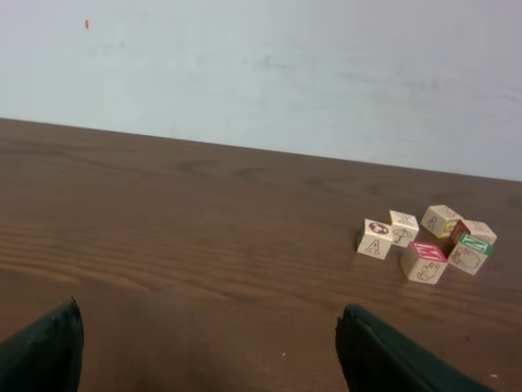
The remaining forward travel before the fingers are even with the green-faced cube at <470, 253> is 9.8 inches.
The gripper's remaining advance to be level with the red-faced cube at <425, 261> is 8.7 inches.
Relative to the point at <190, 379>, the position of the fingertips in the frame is higher.
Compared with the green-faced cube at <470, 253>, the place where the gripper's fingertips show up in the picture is lower.
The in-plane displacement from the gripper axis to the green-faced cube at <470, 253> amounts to 11.2 inches right and 6.0 inches down.
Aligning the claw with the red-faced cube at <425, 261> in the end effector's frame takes 8.6 inches right and 5.7 inches down.
